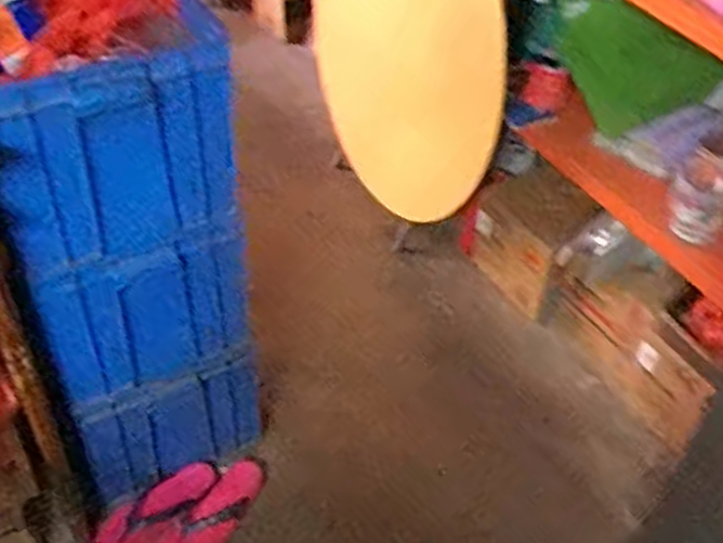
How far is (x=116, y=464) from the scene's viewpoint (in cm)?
161.9

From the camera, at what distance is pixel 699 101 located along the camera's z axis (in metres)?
1.932

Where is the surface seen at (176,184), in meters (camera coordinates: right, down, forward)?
(-0.285, -0.134, 1.336)

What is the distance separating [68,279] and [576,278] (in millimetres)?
1204

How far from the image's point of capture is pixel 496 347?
2.237 metres

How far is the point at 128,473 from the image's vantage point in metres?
1.643

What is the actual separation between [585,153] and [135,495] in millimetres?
1215

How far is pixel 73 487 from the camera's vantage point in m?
1.616

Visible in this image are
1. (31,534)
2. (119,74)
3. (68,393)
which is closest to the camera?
(119,74)

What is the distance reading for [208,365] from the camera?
161.4 centimetres

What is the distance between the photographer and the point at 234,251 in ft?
4.907

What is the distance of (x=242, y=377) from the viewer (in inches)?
66.69

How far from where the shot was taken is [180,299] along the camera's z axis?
4.867 ft

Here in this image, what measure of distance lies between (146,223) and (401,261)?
1148mm

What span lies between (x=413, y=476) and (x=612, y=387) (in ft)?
1.731

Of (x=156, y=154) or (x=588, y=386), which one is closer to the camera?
(x=156, y=154)

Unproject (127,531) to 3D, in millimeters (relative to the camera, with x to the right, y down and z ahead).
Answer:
(-450, 501, 1667)

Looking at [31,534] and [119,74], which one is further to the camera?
[31,534]

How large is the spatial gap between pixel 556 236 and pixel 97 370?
49.39 inches

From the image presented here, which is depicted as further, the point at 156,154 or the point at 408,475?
the point at 408,475

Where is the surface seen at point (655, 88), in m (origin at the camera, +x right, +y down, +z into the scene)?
(0.679, -0.422, 1.941)

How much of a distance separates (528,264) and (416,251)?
0.318 m

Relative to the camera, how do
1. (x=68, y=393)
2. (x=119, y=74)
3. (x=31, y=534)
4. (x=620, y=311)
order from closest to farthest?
1. (x=119, y=74)
2. (x=68, y=393)
3. (x=31, y=534)
4. (x=620, y=311)
